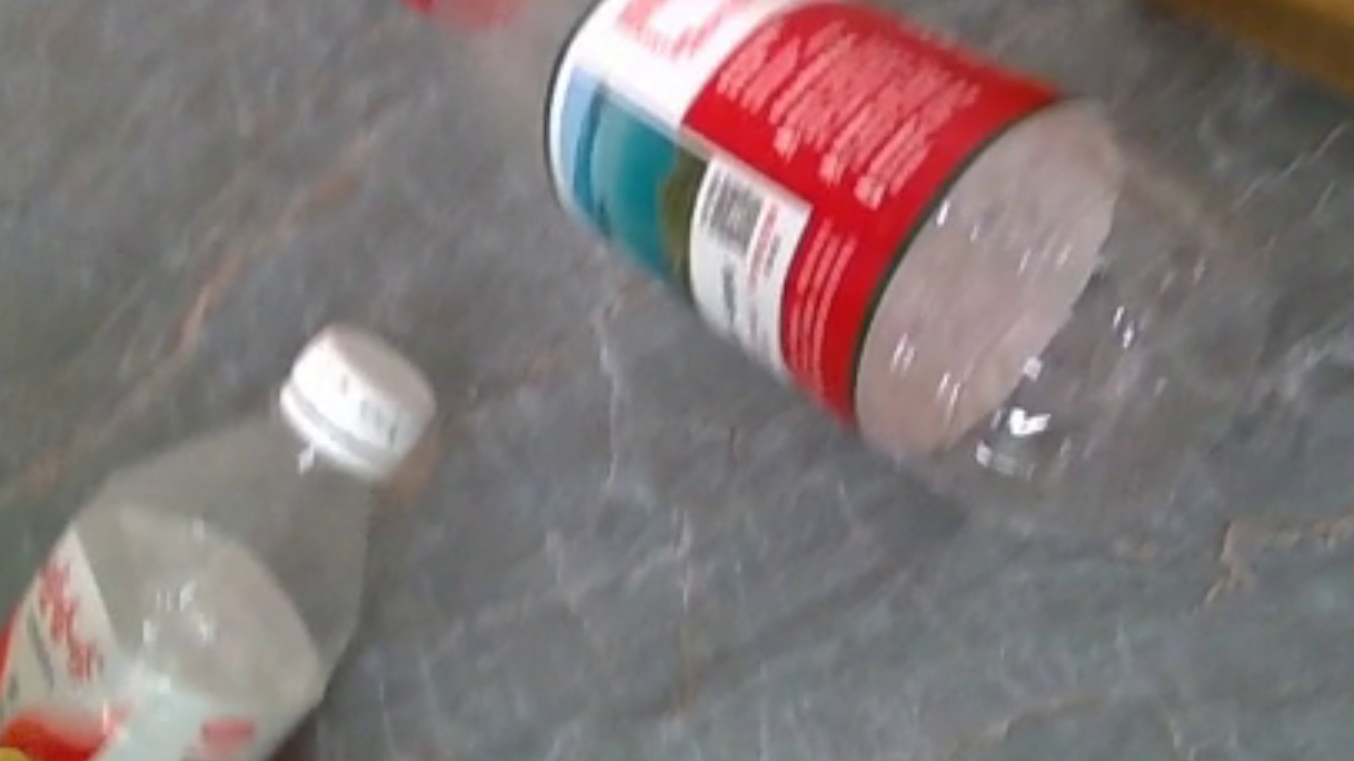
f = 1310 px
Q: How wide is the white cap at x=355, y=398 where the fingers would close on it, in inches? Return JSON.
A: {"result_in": 1.2}
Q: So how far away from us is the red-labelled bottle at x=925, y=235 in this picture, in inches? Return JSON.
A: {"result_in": 7.8}
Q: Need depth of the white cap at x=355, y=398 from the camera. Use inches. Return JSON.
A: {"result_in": 11.0}
